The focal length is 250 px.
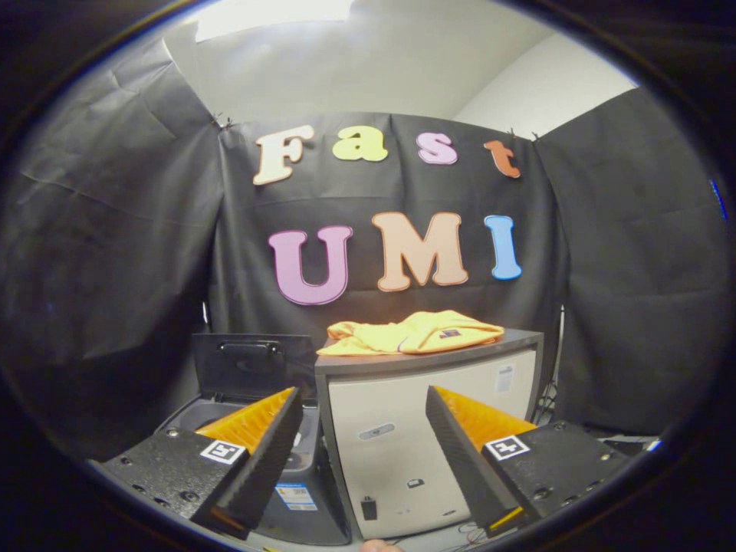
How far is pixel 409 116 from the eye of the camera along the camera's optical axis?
0.970 meters

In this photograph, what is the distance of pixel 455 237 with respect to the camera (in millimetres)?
885

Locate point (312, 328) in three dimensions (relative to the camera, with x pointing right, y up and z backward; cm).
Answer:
(-19.5, -20.9, -84.6)

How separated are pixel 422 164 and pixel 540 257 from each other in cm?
68.0

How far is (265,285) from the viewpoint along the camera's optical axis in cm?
85.6

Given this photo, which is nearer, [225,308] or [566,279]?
[225,308]

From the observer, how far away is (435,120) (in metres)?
0.975

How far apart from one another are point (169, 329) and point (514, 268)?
4.143ft

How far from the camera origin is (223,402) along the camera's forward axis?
53.1 cm

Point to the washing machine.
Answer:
(310, 501)

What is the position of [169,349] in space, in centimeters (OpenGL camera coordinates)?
(-61.1, -25.0, -55.7)

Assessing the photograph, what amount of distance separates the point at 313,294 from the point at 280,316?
15.5cm

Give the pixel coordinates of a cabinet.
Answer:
(425, 429)

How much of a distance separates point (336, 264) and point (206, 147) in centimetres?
81.8

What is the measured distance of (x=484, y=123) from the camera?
1.378m

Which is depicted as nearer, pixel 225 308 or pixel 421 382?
pixel 421 382

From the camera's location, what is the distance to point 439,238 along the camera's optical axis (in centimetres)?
88.0

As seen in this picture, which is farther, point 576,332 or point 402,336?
point 576,332

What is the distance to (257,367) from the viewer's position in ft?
1.880
